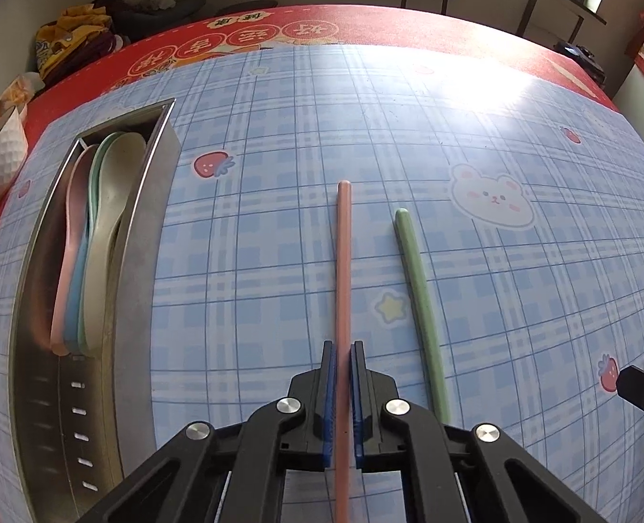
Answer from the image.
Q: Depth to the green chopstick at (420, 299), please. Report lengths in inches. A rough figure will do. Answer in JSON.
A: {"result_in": 5}
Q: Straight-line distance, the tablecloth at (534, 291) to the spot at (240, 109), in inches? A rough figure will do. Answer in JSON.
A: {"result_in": 10}
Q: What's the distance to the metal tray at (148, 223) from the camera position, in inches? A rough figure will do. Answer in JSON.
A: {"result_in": 5}
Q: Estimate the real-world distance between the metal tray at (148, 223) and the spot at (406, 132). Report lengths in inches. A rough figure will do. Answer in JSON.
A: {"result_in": 7}
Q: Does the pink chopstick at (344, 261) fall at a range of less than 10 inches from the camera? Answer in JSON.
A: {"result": true}
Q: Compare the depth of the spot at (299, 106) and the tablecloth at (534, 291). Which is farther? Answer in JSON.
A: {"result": "spot at (299, 106)"}
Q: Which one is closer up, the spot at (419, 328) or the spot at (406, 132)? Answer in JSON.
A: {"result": "spot at (419, 328)"}
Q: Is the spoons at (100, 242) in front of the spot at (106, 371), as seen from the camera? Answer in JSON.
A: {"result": false}
